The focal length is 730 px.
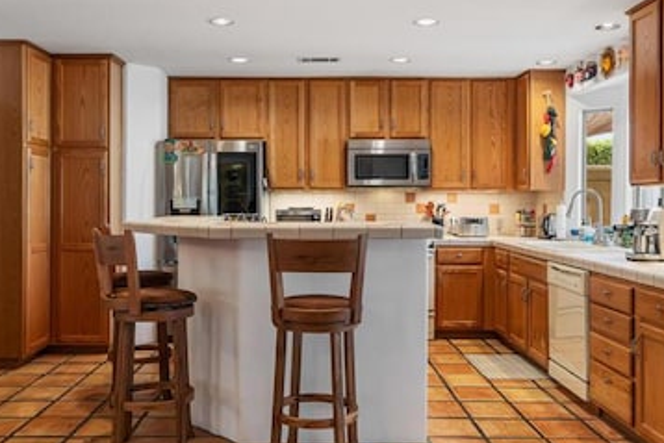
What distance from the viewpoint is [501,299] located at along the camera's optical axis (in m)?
5.92

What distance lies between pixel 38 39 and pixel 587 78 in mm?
4065

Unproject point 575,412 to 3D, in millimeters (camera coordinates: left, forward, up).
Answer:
(-1369, 4177, -1073)

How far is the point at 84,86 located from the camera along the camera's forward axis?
5.48m

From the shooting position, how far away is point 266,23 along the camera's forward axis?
4540mm

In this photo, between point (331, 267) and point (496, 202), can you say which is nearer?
point (331, 267)

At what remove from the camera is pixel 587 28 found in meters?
4.72

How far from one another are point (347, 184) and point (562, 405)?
2.73m

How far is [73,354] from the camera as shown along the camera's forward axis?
549 cm

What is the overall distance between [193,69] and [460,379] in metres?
3.27

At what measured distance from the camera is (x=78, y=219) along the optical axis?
548 cm

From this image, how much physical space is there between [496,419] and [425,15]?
2.35 metres

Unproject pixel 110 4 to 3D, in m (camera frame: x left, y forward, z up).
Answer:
(1.25, 4.09, 1.23)

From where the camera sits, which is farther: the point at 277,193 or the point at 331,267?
the point at 277,193

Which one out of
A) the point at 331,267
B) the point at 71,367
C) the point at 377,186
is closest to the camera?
the point at 331,267

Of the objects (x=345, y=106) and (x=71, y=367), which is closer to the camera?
(x=71, y=367)

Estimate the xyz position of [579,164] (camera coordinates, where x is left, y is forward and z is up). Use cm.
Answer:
(-206, 615, 48)

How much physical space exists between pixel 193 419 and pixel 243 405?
1.51 ft

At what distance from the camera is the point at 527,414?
13.5 ft

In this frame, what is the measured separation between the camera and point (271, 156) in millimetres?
6347

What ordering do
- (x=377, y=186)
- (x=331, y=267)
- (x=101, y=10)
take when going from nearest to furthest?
(x=331, y=267) → (x=101, y=10) → (x=377, y=186)

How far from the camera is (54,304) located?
18.0 ft

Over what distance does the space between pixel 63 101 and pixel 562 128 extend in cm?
401
